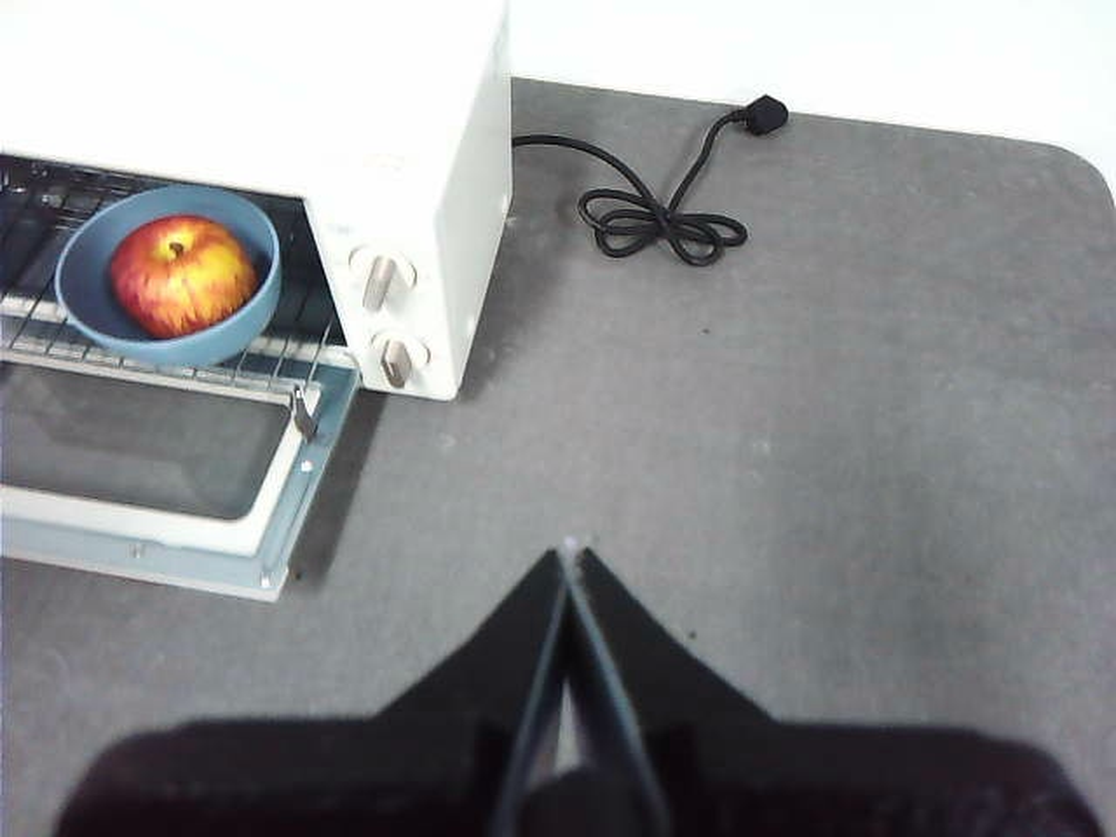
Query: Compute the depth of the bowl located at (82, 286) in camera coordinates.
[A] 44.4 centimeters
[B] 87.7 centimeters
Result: [A]
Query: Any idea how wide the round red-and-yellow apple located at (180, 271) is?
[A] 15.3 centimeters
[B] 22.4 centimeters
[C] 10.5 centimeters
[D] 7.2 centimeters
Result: [D]
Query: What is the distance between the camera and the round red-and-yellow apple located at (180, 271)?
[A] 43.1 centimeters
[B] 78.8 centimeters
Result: [A]
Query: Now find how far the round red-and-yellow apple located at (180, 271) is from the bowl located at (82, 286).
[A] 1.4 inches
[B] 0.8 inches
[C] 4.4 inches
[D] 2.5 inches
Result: [D]
